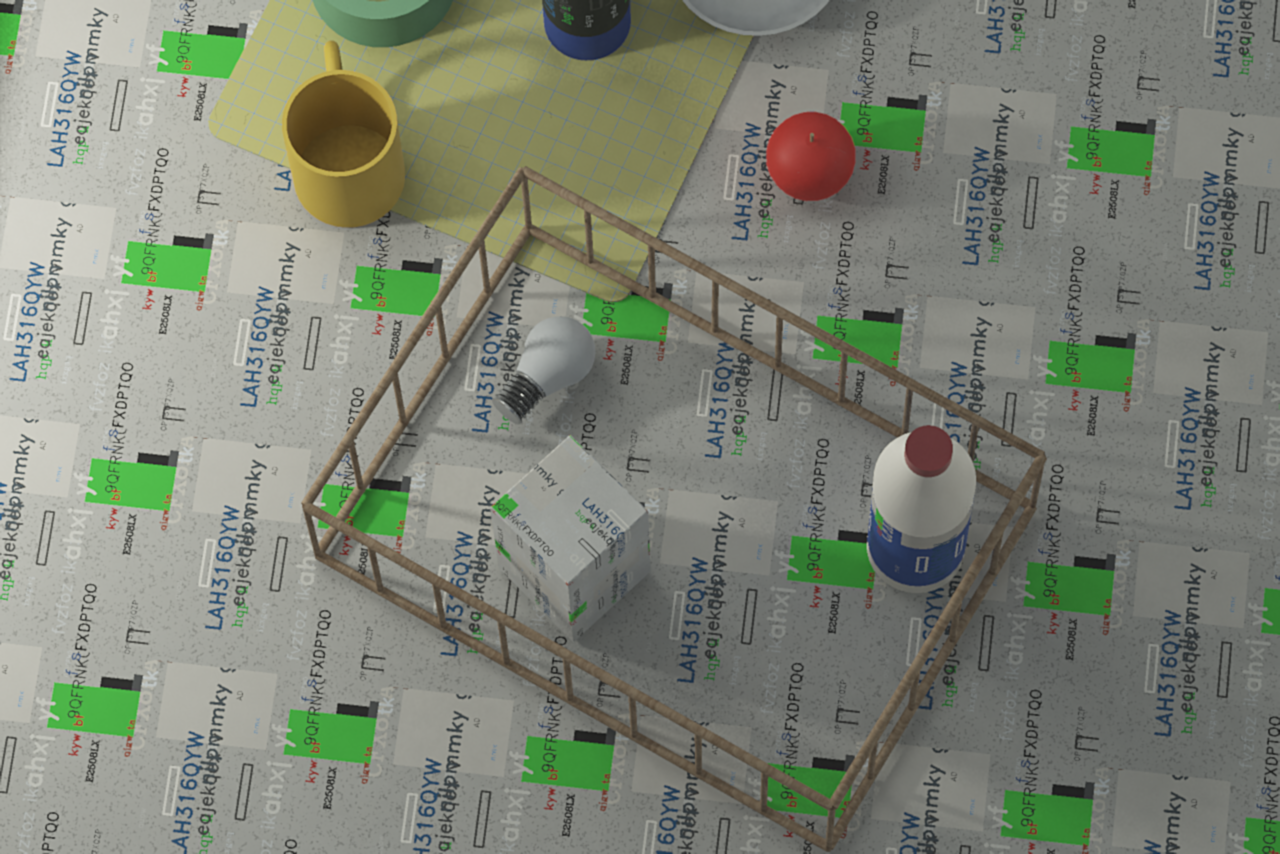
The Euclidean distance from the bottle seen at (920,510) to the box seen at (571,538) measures 0.2 m.
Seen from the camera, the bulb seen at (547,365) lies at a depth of 3.2 m.
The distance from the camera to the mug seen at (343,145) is 3.3 m.
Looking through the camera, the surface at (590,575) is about 3.1 m away.
